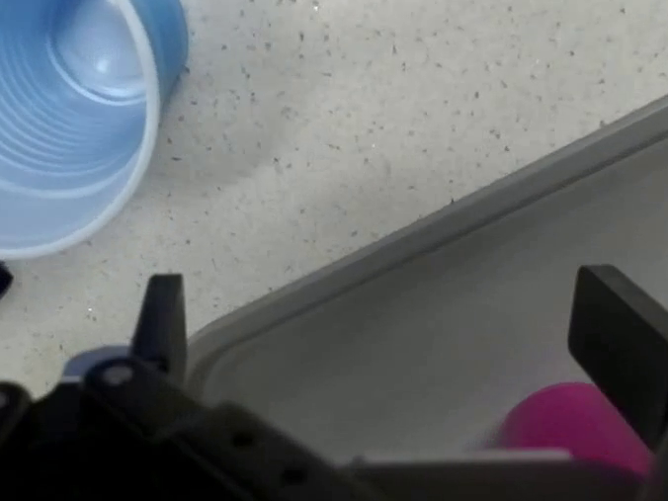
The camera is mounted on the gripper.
The surface at (645, 367) further away than the surface at (308, 173)? -> No
In this photo, does the surface at (179, 200) lie less than 7 in from the point the shot was taken from? -> No
Can you measure the surface at (645, 367) to the surface at (530, 198)? Measure in inches. -> About 7 in
How much distance lies between the surface at (543, 296) and the surface at (308, 173), point to point? Measure in inches. -> About 5 in
